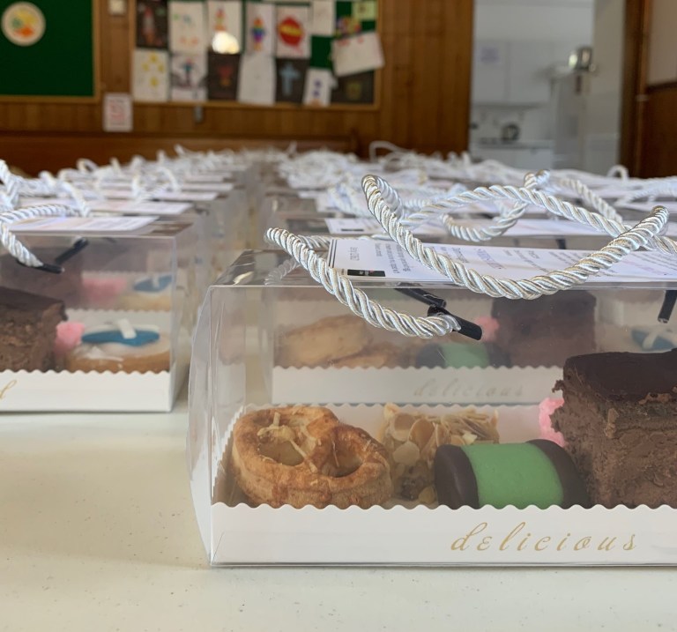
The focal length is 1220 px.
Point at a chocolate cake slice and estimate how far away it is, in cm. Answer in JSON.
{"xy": [546, 328], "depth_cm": 56.6}
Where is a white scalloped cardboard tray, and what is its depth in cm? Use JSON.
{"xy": [432, 525], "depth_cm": 47.5}
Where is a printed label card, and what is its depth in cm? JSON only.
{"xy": [84, 224], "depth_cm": 70.9}
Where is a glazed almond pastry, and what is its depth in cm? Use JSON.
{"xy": [308, 459], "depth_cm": 50.6}
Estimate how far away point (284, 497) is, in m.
0.489
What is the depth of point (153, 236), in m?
0.704
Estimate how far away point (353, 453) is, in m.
0.515
